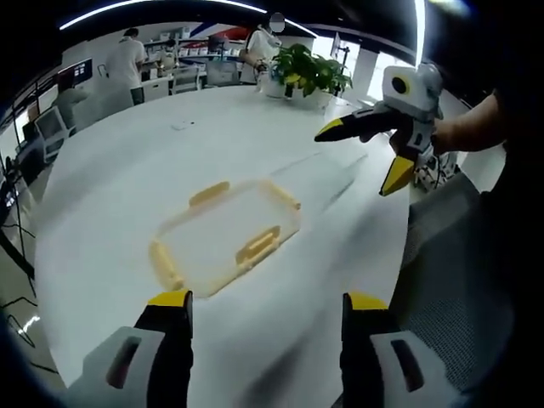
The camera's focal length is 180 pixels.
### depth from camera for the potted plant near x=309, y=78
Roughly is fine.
~616 millimeters

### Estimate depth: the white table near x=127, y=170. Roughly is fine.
~273 millimeters

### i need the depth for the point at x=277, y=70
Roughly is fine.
~727 millimeters

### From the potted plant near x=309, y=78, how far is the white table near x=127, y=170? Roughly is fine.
~757 millimeters

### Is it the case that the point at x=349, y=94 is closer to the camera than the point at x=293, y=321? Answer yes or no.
No

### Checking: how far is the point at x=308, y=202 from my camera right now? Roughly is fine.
~280 millimeters

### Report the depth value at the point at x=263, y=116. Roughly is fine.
~560 millimeters

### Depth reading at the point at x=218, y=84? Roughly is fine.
~1866 millimeters

